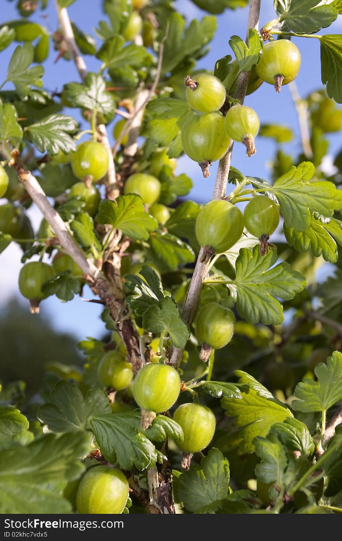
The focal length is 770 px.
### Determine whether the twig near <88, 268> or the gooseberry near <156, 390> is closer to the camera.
The gooseberry.

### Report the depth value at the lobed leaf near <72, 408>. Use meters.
0.26 m.

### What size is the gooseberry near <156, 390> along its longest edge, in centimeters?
2 cm.

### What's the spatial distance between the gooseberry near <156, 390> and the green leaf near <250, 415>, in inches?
2 in.

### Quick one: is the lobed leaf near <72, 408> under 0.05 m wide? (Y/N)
Y.

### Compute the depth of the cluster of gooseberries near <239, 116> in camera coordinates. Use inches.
9 in.

